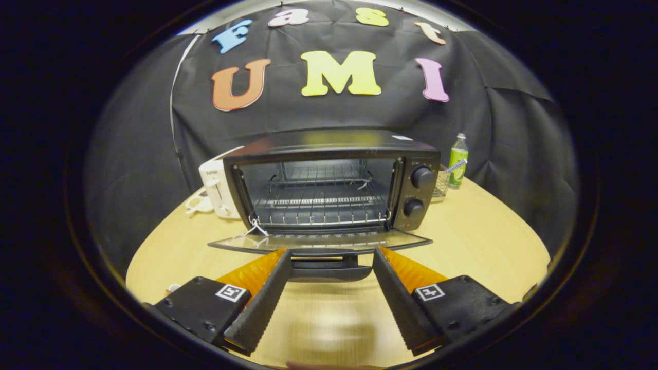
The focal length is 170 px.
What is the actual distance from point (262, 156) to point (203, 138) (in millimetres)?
670

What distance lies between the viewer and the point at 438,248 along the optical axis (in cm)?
23.5

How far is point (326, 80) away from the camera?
0.550m

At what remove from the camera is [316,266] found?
0.139 metres

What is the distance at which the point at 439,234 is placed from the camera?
0.875ft

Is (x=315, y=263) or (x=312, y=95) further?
(x=312, y=95)

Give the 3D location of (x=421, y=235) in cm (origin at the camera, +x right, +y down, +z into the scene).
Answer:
(16.9, 10.5, 27.4)

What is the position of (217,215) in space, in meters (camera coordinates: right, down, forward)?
(-0.298, 0.081, 0.340)

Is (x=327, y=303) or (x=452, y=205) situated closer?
(x=327, y=303)

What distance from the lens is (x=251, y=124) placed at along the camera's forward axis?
58.5cm

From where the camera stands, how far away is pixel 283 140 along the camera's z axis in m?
0.283

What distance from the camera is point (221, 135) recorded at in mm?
577

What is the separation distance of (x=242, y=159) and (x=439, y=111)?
82.1cm

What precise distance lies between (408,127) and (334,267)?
0.708 m

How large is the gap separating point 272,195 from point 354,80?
61.9 cm

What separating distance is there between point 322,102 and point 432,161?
550 millimetres

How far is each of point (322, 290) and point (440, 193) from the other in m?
0.376

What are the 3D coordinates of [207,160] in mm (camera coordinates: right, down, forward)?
(-603, -150, 607)

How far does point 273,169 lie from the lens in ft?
1.274

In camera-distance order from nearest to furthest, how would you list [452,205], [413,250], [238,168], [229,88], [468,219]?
[238,168] < [413,250] < [468,219] < [452,205] < [229,88]

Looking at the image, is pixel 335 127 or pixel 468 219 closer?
pixel 468 219

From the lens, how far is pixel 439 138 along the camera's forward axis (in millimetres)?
641

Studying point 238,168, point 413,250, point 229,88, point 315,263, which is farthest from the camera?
point 229,88
